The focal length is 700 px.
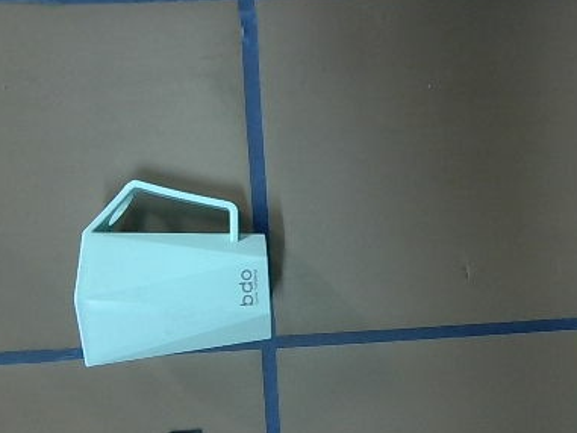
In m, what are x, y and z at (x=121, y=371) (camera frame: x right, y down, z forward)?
(-0.114, 0.107, 0.503)

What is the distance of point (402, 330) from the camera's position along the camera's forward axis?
1.621ft

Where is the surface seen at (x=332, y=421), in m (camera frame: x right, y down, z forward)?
(0.032, 0.150, 0.517)

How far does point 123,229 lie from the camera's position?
47.0 centimetres

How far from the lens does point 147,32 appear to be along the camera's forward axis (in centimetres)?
42.8

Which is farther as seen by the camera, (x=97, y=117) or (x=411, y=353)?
(x=411, y=353)

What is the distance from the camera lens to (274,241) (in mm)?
473

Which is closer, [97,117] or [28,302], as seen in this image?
[97,117]

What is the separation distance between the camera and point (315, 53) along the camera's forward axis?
43.2 centimetres

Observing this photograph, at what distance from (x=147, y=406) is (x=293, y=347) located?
111 mm

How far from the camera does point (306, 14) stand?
1.391 ft

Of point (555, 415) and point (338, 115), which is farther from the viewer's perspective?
point (555, 415)

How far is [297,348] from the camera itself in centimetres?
49.8

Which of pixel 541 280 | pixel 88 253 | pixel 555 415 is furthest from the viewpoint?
pixel 555 415

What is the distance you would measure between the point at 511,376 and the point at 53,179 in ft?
1.127

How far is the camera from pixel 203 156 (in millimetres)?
454

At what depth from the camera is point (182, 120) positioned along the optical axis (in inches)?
17.56

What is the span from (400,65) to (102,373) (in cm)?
29.1

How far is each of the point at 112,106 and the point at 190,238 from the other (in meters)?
0.095

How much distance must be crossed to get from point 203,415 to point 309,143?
21.3 centimetres

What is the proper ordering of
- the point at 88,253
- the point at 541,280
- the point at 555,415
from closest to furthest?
the point at 88,253, the point at 541,280, the point at 555,415

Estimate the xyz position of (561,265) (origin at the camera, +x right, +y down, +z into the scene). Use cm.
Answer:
(19.1, 3.5, 47.8)

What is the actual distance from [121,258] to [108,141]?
0.263 feet
